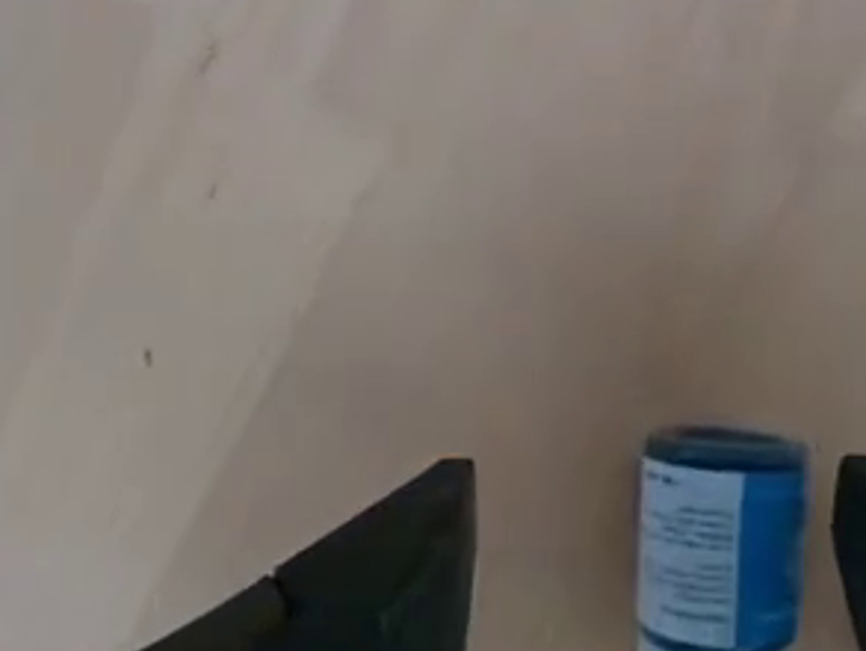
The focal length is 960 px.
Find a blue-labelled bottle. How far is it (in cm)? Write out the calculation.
Pixel: (725, 474)
Opposite edges: (640, 635), (791, 642)
Size in pixels = √((791 − 640)² + (642 − 635)²) = 151 px
Physical size ≈ 1.6 cm
Distance from the camera = focal length × physical size ÷ size in pixels = 960 × 1.6 ÷ 151 = 10.2 cm
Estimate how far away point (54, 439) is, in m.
0.122
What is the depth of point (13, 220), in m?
0.122
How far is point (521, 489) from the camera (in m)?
0.122
